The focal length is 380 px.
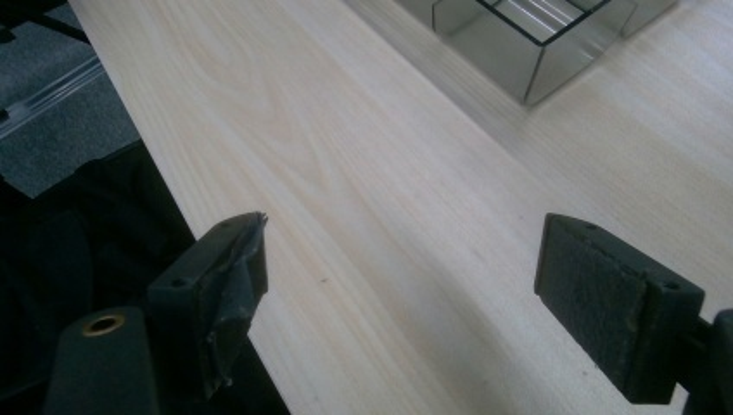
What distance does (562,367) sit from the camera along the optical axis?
0.438 feet

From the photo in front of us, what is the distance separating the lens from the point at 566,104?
17.2 cm

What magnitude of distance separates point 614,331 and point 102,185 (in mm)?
371

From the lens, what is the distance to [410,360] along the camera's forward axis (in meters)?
0.142

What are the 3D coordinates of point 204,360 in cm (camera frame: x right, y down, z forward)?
(-2.8, 2.7, 6.6)

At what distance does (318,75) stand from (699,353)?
0.187 m

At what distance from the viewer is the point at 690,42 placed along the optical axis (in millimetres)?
176

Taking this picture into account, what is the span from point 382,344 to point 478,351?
0.117 feet

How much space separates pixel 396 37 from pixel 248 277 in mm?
167

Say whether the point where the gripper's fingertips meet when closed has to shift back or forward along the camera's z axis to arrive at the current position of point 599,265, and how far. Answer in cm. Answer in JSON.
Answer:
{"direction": "back", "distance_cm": 3.7}

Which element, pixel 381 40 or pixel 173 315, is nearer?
pixel 173 315

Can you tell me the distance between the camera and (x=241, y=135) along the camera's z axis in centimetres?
19.3

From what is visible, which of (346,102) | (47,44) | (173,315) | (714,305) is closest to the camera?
(173,315)

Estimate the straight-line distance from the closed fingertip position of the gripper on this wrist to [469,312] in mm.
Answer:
56

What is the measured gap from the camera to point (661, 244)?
5.67 inches

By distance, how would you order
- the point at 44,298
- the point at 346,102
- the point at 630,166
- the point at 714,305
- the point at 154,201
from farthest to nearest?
the point at 154,201 > the point at 44,298 > the point at 346,102 > the point at 630,166 > the point at 714,305

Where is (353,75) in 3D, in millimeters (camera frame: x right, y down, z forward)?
(-6, -69, 198)

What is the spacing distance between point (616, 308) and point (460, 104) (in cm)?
13.0

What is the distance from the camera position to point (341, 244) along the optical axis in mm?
163

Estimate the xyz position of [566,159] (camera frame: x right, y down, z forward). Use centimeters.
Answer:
(8.7, -2.0, 16.2)

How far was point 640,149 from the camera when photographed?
159mm

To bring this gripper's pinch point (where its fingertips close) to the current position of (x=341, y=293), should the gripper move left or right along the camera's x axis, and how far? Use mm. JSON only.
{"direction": "left", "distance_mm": 19}

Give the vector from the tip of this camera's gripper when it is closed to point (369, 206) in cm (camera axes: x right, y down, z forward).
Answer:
(-0.7, -0.7, 5.5)

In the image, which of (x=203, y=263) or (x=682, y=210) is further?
(x=682, y=210)

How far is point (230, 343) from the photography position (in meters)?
0.074

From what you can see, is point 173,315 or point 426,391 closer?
point 173,315

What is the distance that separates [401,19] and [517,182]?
113mm
